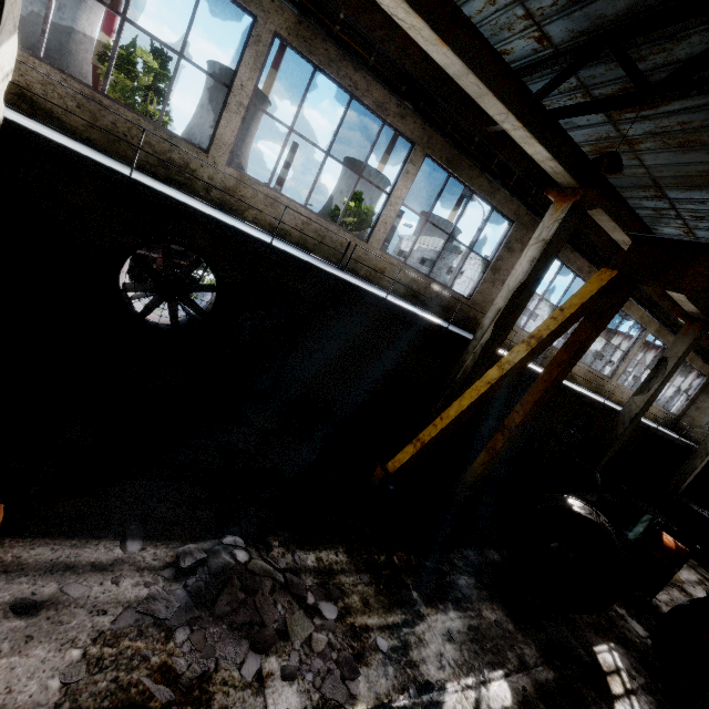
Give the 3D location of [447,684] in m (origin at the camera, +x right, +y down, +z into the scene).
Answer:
(1.26, 4.50, 4.84)

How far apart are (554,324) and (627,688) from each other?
21.8ft

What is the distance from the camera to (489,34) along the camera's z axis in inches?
278

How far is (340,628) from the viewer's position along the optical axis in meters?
4.85

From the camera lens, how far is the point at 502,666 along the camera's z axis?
18.1 ft

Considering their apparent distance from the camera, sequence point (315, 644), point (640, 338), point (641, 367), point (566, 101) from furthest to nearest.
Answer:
point (641, 367) > point (640, 338) > point (566, 101) > point (315, 644)

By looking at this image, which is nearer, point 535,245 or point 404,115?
point 535,245

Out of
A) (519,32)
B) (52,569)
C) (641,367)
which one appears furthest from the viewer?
(641,367)

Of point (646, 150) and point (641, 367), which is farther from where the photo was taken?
point (641, 367)

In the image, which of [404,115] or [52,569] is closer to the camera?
[52,569]

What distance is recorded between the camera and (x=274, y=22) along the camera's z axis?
679 cm

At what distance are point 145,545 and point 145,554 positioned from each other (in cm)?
13

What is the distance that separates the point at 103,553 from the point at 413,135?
32.5ft

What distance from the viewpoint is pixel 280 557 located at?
17.8ft

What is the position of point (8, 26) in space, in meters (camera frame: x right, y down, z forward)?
(-3.68, -3.49, 3.76)

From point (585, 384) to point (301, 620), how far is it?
1557 centimetres

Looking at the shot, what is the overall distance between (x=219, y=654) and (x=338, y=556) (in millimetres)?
2397

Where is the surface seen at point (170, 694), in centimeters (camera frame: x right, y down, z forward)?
(-179, 329, 344)

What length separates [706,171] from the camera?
25.5 feet

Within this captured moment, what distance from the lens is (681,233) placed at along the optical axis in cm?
1066

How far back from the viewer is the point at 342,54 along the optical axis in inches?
291

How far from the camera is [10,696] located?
9.73 feet

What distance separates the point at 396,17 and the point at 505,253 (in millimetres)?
7364
